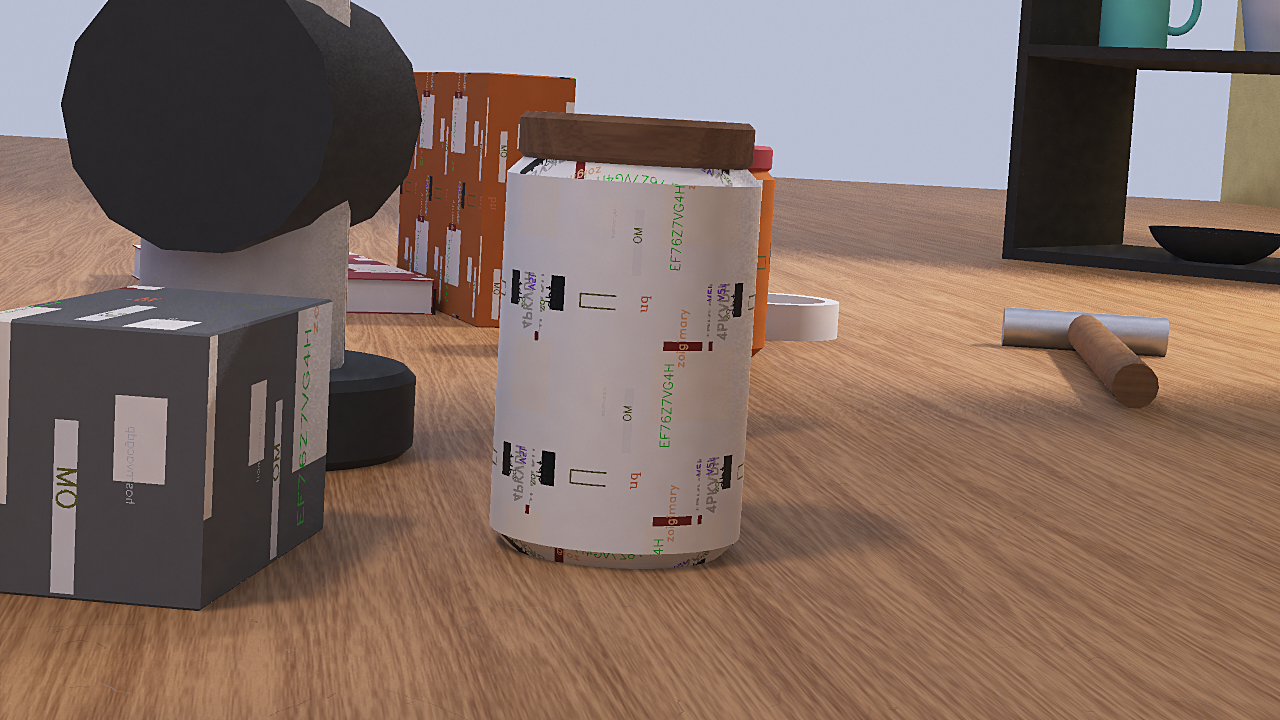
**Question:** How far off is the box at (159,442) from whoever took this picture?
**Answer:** 598 millimeters.

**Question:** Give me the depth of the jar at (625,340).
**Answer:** 677 millimeters.

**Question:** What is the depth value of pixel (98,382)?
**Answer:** 598 millimeters.

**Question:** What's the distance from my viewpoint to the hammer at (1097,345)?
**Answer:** 1307 millimeters.

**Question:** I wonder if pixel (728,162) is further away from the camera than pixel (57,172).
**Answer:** No.

